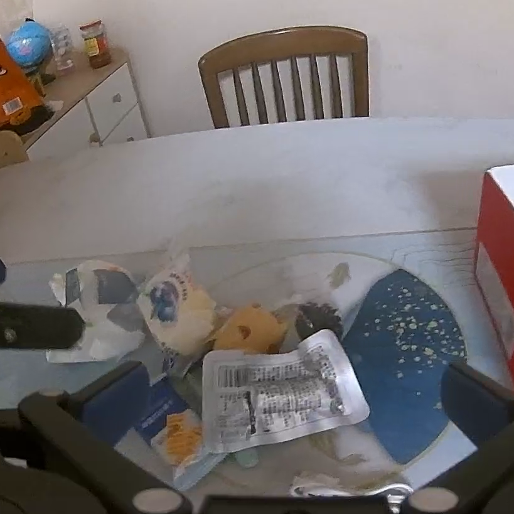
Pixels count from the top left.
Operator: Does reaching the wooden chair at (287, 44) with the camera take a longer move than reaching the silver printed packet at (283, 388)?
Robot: yes
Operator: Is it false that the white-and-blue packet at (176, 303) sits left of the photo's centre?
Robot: no
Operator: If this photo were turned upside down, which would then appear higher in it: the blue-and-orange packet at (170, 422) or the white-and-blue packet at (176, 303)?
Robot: the blue-and-orange packet
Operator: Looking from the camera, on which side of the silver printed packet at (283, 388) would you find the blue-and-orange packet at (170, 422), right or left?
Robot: left
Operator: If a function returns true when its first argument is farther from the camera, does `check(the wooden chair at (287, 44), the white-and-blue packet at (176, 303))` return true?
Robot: yes
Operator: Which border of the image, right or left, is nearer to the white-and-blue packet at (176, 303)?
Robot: left
